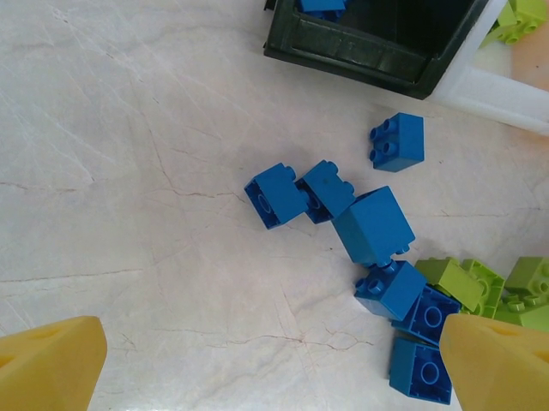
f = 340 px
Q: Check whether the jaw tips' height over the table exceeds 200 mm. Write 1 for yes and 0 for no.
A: 0
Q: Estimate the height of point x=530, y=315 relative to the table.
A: 31 mm
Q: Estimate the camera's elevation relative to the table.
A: 210 mm
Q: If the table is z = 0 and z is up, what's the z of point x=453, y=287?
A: 31 mm
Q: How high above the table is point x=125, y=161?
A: 0 mm
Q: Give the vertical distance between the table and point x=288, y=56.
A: 27 mm
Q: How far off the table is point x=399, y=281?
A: 31 mm
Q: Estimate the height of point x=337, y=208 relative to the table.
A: 31 mm
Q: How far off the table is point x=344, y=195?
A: 31 mm
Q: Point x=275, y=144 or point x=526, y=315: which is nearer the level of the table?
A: point x=275, y=144
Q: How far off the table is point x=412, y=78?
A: 35 mm
